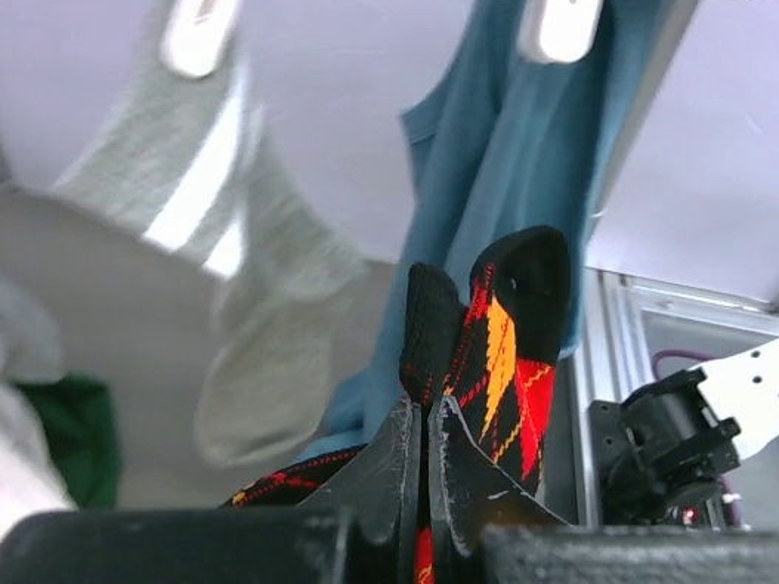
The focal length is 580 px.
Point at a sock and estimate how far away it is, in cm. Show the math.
Pixel: (163, 172)
Edge pixels: (140, 237), (238, 48)
Size in pixels = sqrt((238 - 140)**2 + (237 - 48)**2) = 213 px
Physical size ~ 6.5 cm
Distance from the camera = focal length * physical size / size in pixels = 580 * 6.5 / 213 = 17.7 cm
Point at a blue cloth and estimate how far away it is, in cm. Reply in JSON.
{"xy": [513, 135], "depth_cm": 26.1}
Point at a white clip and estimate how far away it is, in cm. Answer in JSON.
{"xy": [204, 11], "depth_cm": 16.1}
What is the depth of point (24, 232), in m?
0.625
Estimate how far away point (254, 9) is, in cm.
54.5
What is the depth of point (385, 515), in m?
0.076
